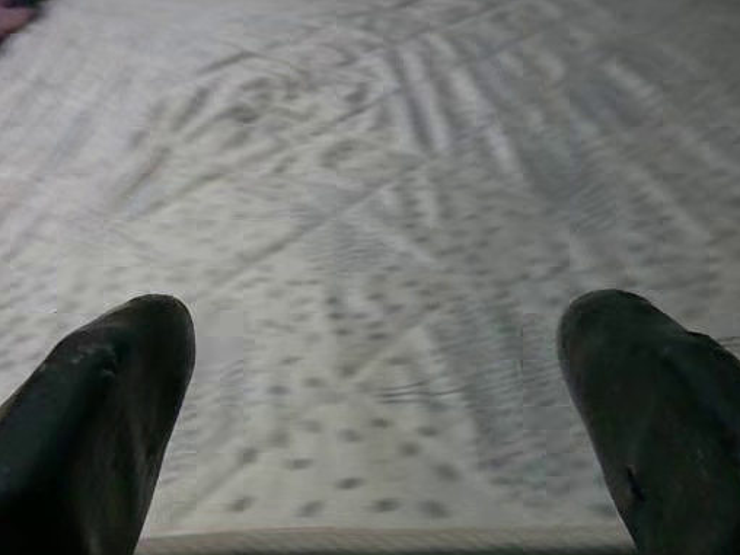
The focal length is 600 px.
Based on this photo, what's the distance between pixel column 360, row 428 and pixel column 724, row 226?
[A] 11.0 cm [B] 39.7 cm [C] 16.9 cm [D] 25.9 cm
D

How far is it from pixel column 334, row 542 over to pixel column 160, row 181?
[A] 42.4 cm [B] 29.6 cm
B

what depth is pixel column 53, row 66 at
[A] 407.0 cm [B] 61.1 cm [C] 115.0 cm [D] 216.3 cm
B

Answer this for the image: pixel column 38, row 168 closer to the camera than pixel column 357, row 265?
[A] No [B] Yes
A

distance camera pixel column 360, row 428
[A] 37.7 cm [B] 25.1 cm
B

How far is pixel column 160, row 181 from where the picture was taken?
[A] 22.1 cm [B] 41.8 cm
B

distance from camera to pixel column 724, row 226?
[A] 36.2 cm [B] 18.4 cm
A

